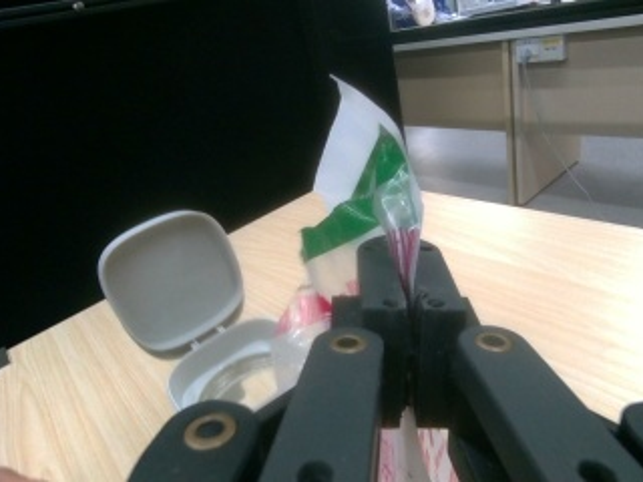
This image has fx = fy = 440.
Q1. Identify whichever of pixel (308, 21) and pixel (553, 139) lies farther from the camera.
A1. Pixel (553, 139) lies farther out.

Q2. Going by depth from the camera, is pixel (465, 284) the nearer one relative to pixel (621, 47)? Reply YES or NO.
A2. YES

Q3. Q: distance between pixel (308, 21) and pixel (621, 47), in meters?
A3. Around 1.01 metres.

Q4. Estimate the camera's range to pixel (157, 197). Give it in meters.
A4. The camera is 1.06 metres from pixel (157, 197).

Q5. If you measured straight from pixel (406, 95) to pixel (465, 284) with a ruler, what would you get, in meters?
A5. Close to 1.78 metres.

